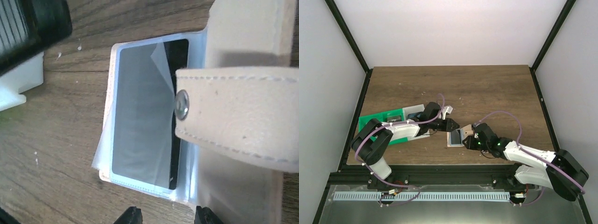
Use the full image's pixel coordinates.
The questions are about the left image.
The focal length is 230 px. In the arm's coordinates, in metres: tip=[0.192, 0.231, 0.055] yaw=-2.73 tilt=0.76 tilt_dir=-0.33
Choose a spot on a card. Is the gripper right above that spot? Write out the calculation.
Card: pixel (145, 110)
Going straight down, the gripper lands at: (212, 201)
Gap right in the image ≈ -0.035 m
Gap up in the image ≈ 0.054 m
Image right, in the arm's axes = (cos(yaw), sin(yaw)) = (cos(-2.73), sin(-2.73)) = (-0.916, -0.400)
Image up, in the arm's axes = (-sin(yaw), cos(yaw)) = (0.400, -0.916)
Move = gap right × image right + gap up × image up = -0.035 × (-0.916, -0.400) + 0.054 × (0.400, -0.916) = (0.054, -0.035) m
Goal = tip + move = (0.192, 0.231) + (0.054, -0.035) = (0.246, 0.196) m
Length of the move = √(0.054² + (-0.035)²) = 0.064 m
Lined up (within 0.02 m)? 0.064 ≥ 0.02, so no
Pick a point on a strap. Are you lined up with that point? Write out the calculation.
Strap: pixel (247, 119)
Going straight down, the gripper lands at: (212, 201)
Gap right in the image ≈ 0.041 m
Gap up in the image ≈ 0.037 m
Image right, in the arm's axes = (cos(yaw), sin(yaw)) = (cos(-2.73), sin(-2.73)) = (-0.916, -0.400)
Image up, in the arm's axes = (-sin(yaw), cos(yaw)) = (0.400, -0.916)
Move = gap right × image right + gap up × image up = 0.041 × (-0.916, -0.400) + 0.037 × (0.400, -0.916) = (-0.023, -0.050) m
Goal = tip + move = (0.192, 0.231) + (-0.023, -0.050) = (0.169, 0.181) m
Length of the move = √((-0.023)² + (-0.050)²) = 0.055 m
Lined up (within 0.02 m)? 0.055 ≥ 0.02, so no
